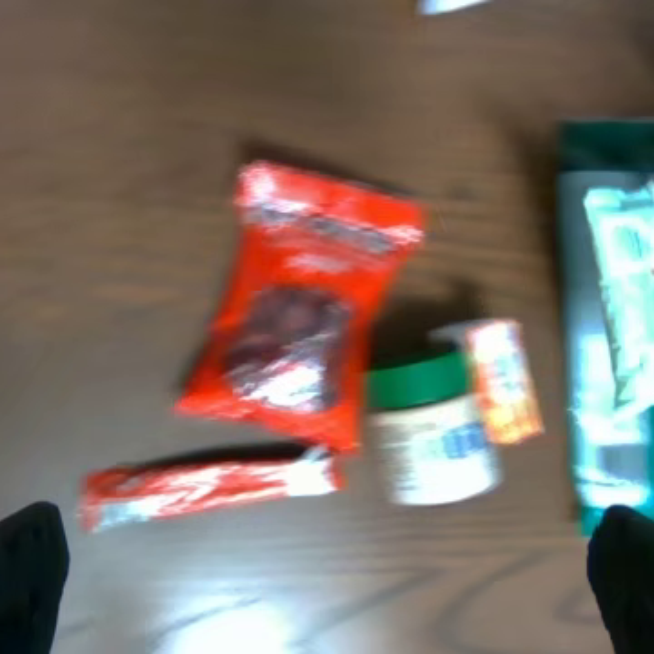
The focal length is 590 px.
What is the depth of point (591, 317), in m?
0.420
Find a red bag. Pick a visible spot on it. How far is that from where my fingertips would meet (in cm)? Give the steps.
Where the fingertips would meet: pixel (318, 536), depth: about 9.5 cm
Red bag: pixel (333, 233), depth: about 35.5 cm
Forward = object depth - fingertip depth = 35.5 - 9.5 = 26.0 cm
Right of the fingertips: about 0.6 cm
Down from the fingertips: about -9.0 cm
Straight-line distance = sqrt(forward^2 + right^2 + down^2) = sqrt(26.0^2 + 0.6^2 + (-9.0)^2) = 27.5 cm
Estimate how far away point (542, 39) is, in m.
0.425
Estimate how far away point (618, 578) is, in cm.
8.7
